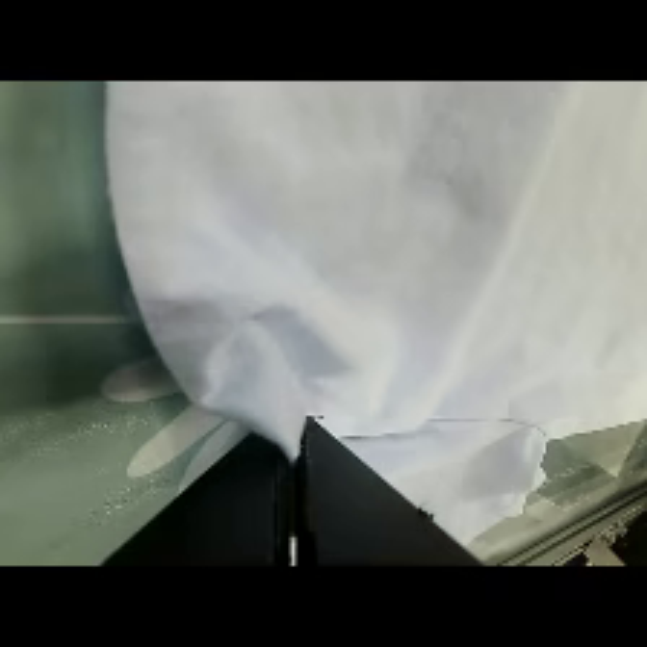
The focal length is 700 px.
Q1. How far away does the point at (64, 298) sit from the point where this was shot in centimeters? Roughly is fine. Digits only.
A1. 13

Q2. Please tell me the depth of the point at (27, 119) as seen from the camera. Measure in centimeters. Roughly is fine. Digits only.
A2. 11

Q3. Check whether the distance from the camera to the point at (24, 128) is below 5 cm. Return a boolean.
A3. false

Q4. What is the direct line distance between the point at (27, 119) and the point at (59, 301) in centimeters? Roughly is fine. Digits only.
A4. 3

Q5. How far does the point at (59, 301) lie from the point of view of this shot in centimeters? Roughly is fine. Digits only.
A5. 13

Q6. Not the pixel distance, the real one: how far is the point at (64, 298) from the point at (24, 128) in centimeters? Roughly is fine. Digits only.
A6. 3

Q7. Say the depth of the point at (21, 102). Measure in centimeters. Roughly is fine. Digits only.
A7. 11

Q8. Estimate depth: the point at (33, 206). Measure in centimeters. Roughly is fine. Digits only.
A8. 12

